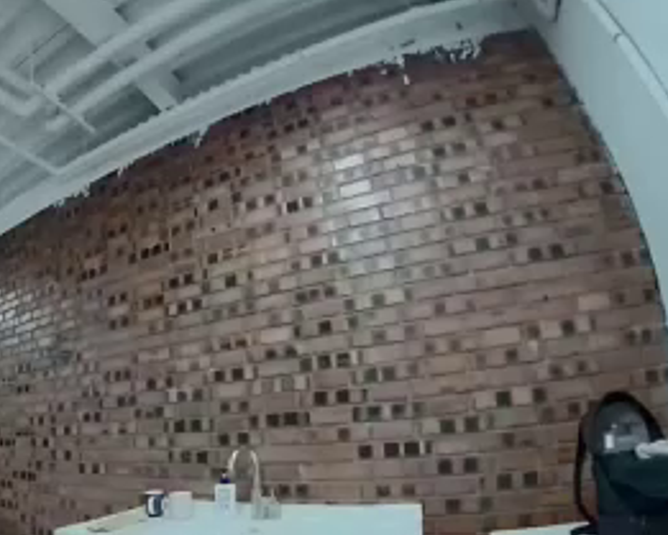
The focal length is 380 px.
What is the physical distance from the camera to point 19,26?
1.340m

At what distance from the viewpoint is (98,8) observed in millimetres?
1408

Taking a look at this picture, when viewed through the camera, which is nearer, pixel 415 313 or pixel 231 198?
pixel 415 313

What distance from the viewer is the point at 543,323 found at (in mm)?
1241

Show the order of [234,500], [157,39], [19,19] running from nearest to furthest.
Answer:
[234,500]
[19,19]
[157,39]

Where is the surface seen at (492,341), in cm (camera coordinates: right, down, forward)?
(50.7, 21.6, 125.0)

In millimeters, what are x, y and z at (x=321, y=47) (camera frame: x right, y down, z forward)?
(-8, -924, 1615)

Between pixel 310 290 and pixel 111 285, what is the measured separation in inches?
38.05

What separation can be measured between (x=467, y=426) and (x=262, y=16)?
78.04 inches

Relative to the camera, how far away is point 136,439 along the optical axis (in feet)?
4.336

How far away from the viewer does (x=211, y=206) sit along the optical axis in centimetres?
162.6

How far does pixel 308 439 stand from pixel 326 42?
61.60 inches

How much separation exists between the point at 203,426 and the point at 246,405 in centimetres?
19.8

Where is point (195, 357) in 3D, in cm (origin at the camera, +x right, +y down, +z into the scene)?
(-52.5, 34.3, 140.1)

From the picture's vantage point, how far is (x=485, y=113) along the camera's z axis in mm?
1530

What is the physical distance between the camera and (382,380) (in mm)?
1262

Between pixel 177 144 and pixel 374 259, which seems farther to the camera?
pixel 177 144

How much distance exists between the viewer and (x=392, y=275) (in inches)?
54.34

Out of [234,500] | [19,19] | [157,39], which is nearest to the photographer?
[234,500]

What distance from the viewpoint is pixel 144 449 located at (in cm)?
130.1

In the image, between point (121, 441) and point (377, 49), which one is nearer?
point (121, 441)

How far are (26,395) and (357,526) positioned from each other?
1759 millimetres

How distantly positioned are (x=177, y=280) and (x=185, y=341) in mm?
277
